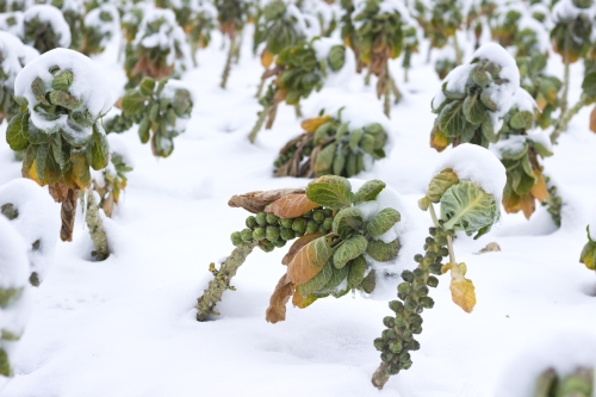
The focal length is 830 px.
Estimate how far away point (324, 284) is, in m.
1.831
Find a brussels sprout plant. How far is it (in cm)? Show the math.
Location: (314, 244)
Endpoints: (199, 299), (397, 213)
Size in pixels = √((397 - 199)² + (299 - 213)²) = 216 px
Real size ≈ 48.4 cm
Distance = focal length · real size / size in pixels = 830 · 48.4 / 216 = 186.0 cm
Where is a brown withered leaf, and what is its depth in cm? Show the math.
Location: (260, 198)
Endpoints: (229, 205), (303, 190)
Size in pixels = √((303 - 229)² + (205 - 190)²) = 76 px
Real size ≈ 17.7 cm
Distance = focal length · real size / size in pixels = 830 · 17.7 / 76 = 193.3 cm
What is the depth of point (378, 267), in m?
1.885
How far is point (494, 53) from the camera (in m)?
2.554
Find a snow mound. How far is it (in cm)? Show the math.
Location: (476, 167)
Endpoints: (447, 153), (504, 183)
Size in pixels = √((504 - 447)² + (183 - 153)²) = 64 px
Real size ≈ 13.7 cm
Distance = focal length · real size / size in pixels = 830 · 13.7 / 64 = 177.7 cm
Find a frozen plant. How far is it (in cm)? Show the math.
Location: (458, 211)
Endpoints: (382, 388), (484, 149)
Size in pixels = √((484 - 382)² + (388 - 149)²) = 260 px
Real size ≈ 55.0 cm
Distance = focal length · real size / size in pixels = 830 · 55.0 / 260 = 175.6 cm
